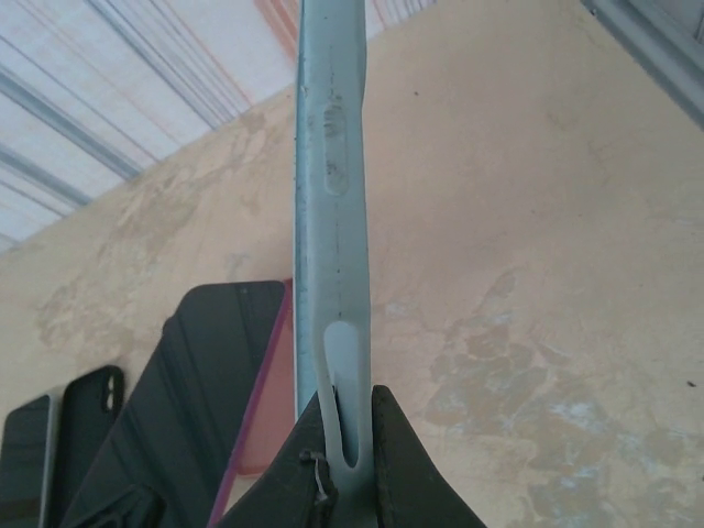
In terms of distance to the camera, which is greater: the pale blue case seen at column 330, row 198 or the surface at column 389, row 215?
The surface at column 389, row 215.
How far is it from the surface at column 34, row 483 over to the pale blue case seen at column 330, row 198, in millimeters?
482 mm.
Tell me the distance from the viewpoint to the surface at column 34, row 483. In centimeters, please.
39.6 cm.
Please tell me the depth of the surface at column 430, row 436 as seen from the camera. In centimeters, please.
28.2 cm.
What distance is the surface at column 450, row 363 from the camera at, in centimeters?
29.5 cm.
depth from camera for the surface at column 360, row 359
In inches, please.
2.8 in.
